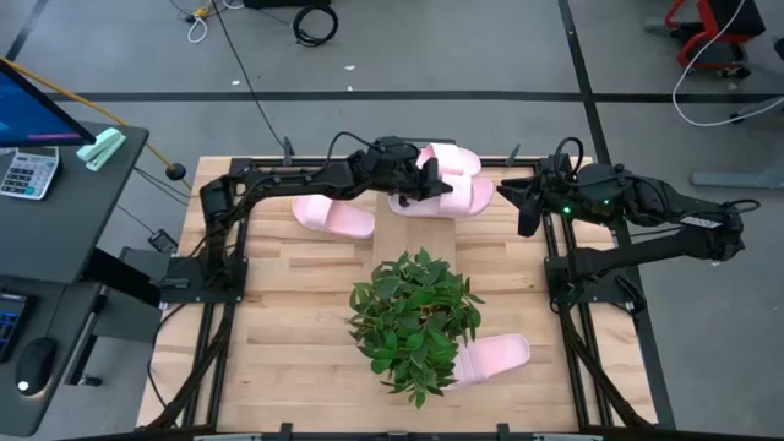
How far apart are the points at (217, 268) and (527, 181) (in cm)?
69.8
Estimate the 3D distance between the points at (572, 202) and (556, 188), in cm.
4.7
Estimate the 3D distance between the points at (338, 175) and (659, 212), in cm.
56.0
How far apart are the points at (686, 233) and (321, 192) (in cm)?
73.6
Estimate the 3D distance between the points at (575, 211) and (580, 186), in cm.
4.5
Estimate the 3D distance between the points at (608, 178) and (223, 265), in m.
0.79
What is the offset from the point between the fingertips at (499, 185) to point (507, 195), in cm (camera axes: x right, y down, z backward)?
0.9, 2.1, 2.5
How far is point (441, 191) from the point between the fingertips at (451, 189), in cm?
3.7
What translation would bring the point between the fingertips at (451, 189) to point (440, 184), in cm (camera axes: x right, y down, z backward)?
-2.8, -0.9, 2.3
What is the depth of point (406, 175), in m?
0.84
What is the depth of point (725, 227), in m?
0.67
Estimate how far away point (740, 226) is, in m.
0.67
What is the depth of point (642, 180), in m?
0.64
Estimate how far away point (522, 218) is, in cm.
65.7
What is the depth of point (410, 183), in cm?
84.4
